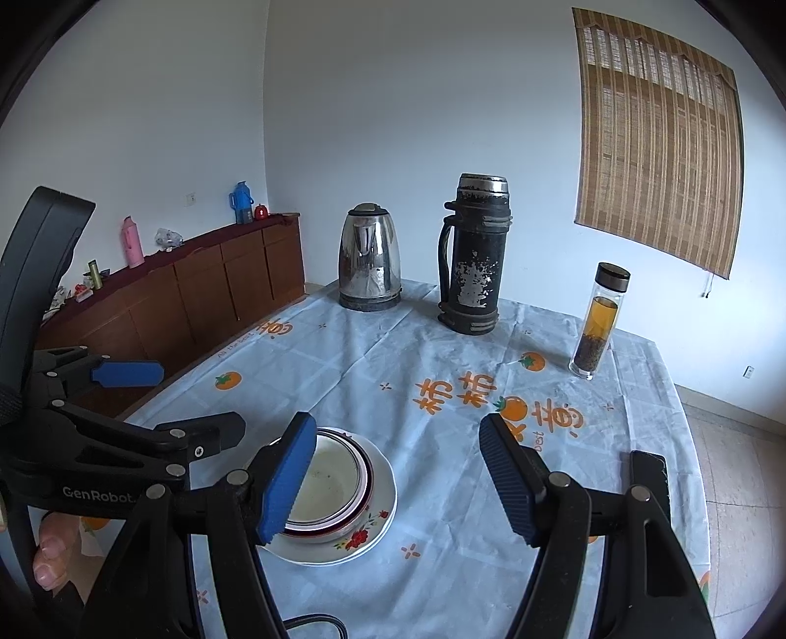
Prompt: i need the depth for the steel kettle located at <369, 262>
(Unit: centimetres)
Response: 68.4cm.

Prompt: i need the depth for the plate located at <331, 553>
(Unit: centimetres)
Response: 22.8cm.

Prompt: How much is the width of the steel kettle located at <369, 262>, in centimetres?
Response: 14.5cm.

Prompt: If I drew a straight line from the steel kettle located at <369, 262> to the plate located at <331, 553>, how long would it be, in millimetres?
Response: 593mm.

